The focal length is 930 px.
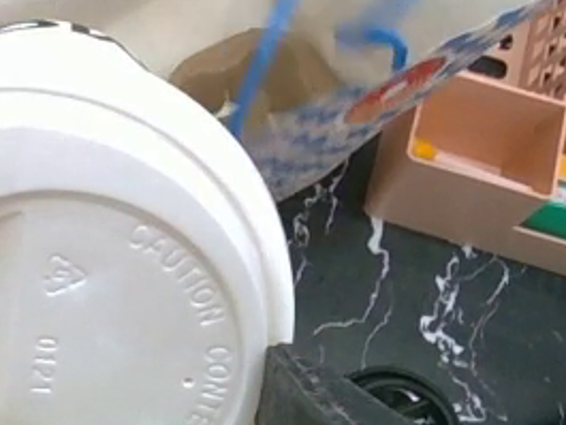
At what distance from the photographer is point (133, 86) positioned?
0.13 metres

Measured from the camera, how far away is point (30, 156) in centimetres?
12.3

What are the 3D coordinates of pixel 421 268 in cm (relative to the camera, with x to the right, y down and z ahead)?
(8.5, 3.6, 62.6)

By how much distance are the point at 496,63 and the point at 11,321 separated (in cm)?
59.9

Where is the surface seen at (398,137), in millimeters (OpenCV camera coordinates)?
(66, -44, 590)

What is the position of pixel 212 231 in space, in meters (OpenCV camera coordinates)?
(-0.010, 0.003, 0.134)

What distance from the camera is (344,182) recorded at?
637 mm

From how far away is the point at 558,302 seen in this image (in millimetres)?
636

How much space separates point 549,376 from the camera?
0.62 meters

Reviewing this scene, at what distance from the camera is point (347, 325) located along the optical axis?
601 millimetres

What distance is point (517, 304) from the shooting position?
63.0 cm

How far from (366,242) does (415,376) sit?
93mm

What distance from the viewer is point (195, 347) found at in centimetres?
14.1

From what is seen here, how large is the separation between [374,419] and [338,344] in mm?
488

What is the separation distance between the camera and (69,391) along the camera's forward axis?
5.47 inches
